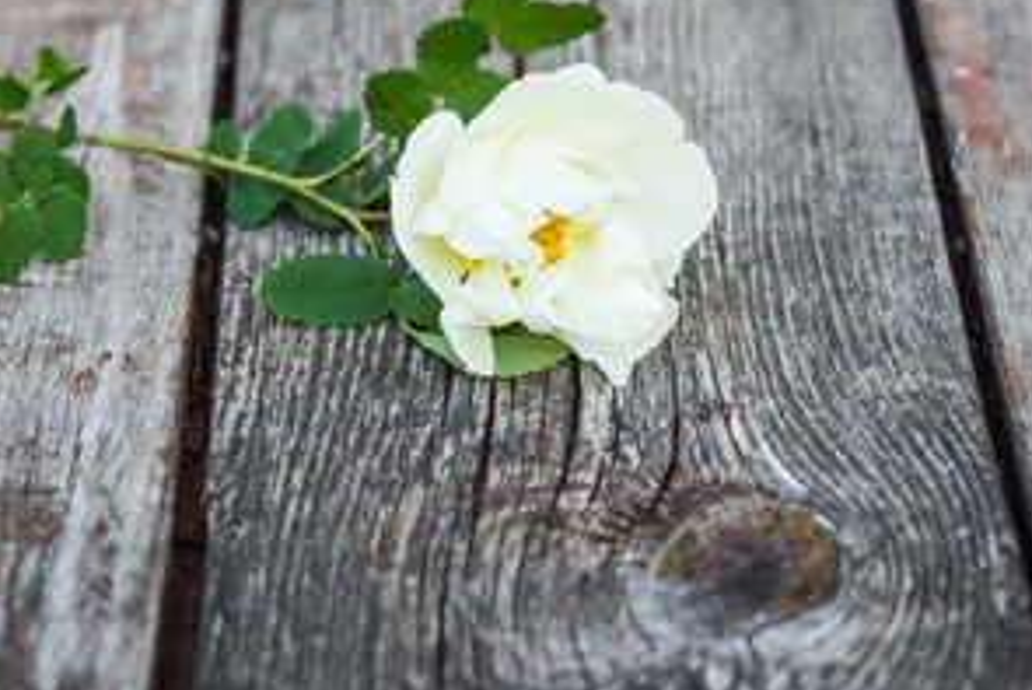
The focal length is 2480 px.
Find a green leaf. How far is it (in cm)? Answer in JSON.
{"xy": [505, 352], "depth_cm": 41.5}
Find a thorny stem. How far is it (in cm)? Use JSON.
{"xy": [183, 159], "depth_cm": 44.6}
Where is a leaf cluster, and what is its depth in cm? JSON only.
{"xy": [481, 33], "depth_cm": 40.8}
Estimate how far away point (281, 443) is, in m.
0.41
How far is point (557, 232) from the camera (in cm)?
40.6
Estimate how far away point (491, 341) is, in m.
0.41
